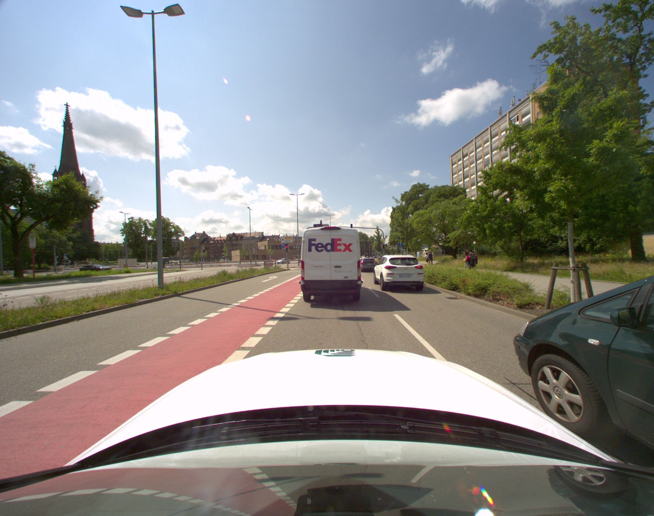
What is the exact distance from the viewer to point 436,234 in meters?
30.5

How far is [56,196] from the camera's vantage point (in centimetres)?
2238

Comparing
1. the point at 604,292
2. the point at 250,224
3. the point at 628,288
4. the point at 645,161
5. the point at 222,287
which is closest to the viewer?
the point at 628,288

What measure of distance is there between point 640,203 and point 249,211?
5330cm

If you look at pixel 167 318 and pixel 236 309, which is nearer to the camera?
pixel 167 318

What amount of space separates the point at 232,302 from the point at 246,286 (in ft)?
15.4

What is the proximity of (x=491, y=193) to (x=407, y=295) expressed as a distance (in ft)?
42.5

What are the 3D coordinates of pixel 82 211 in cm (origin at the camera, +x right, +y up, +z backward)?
(-2403, 431, -2365)

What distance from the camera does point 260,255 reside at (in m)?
78.9

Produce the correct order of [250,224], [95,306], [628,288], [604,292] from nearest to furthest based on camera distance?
[628,288]
[604,292]
[95,306]
[250,224]

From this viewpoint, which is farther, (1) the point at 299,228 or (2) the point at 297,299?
(1) the point at 299,228

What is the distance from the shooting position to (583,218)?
13537 millimetres

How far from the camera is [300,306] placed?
7695 millimetres

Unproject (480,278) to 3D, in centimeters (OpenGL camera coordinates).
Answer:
(548, -79, -898)

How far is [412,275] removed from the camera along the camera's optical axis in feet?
34.0

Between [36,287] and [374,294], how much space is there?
22066 millimetres

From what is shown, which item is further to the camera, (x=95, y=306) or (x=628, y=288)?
(x=95, y=306)

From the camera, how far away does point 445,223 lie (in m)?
30.3

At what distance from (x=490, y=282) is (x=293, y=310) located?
271 inches

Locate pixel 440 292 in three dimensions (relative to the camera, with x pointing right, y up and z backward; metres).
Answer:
(4.62, -1.49, -10.37)

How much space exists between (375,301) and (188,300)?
22.2ft

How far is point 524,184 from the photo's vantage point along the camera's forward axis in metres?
6.07

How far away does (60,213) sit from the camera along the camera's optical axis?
2223 cm
